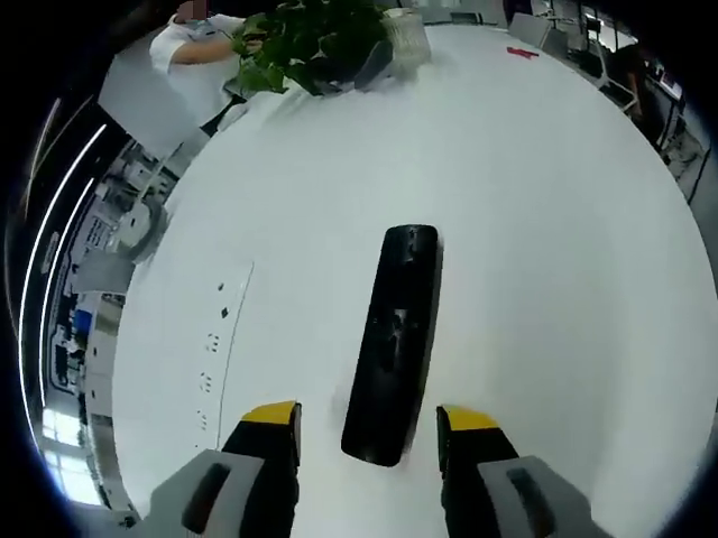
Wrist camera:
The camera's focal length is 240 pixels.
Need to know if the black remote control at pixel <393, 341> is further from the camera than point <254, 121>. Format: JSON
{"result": false}
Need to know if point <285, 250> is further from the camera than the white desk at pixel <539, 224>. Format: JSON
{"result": true}
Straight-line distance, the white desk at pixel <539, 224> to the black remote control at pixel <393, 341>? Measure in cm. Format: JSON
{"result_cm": 14.5}
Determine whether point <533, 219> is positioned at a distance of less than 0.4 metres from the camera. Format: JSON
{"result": true}
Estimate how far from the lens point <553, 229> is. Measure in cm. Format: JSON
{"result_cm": 14.3}
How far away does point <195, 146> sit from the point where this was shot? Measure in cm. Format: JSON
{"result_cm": 156.0}
